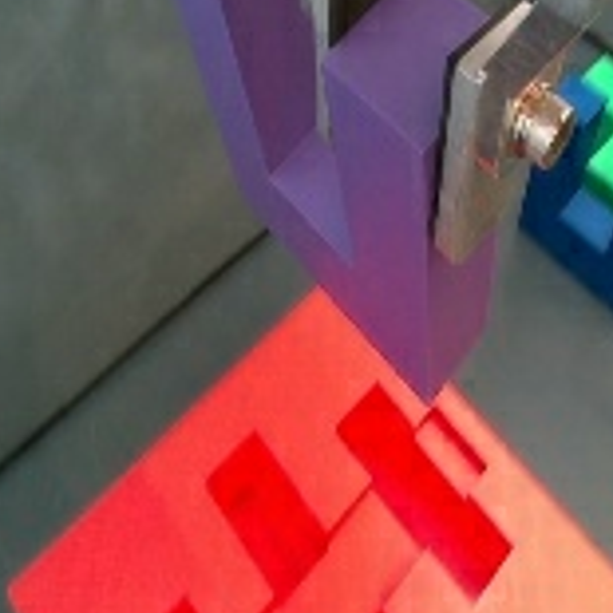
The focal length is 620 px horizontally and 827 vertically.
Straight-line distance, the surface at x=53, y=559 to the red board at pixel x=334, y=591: 145 mm.
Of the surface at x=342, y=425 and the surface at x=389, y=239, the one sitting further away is the surface at x=342, y=425.
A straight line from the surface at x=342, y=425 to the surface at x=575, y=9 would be 276 mm long.
